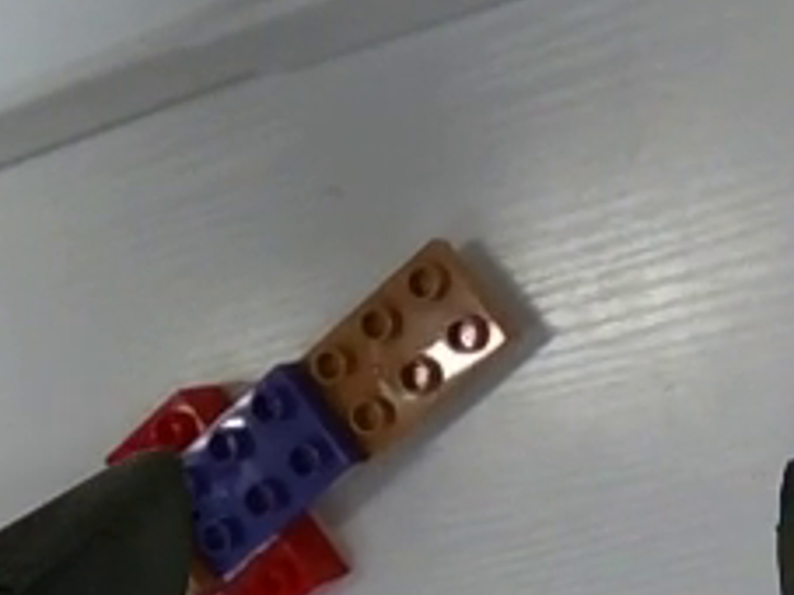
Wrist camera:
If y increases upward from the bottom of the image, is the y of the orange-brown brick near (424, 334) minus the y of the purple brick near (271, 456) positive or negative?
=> positive
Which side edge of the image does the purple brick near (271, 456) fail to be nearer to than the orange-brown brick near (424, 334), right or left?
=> right
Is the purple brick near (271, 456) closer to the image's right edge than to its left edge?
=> no
